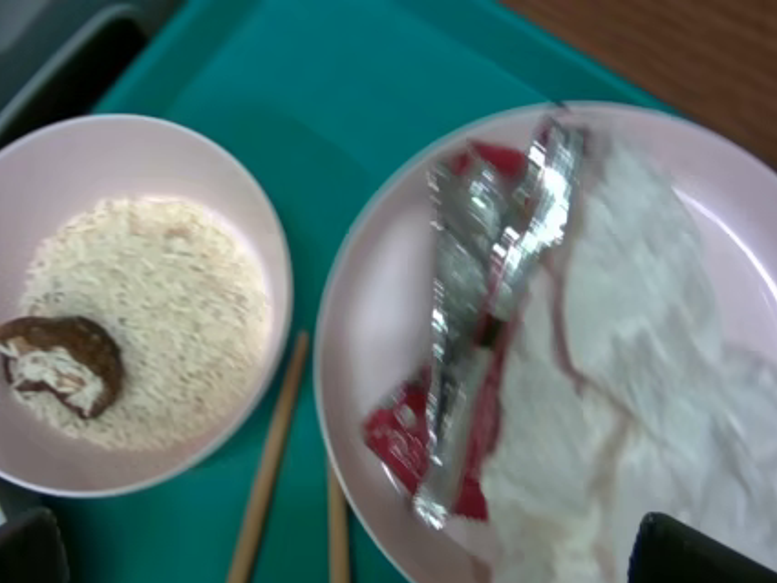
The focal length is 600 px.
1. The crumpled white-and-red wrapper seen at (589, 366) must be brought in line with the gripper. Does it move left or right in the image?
left
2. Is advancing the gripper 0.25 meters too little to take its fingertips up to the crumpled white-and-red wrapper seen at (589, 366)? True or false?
false
